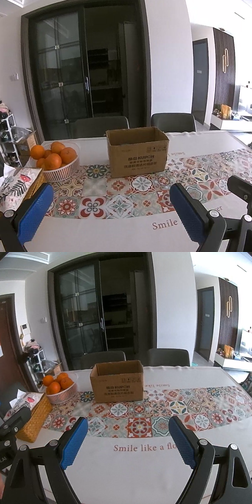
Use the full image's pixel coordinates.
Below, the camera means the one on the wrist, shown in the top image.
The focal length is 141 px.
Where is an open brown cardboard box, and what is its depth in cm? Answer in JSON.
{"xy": [137, 152], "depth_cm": 51.6}
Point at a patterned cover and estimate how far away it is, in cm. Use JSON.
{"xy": [14, 190], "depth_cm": 32.8}
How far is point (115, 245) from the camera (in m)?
0.32
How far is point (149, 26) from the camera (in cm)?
116.8
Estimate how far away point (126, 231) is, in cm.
35.9
